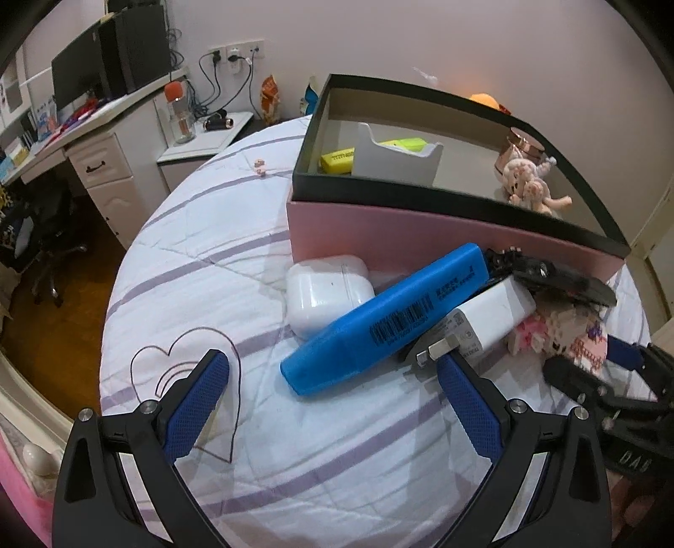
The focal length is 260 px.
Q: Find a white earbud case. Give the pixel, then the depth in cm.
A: (326,291), 12.0 cm
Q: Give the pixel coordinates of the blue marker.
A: (387,320)
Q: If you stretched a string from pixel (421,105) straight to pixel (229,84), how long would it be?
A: 101.5 cm.
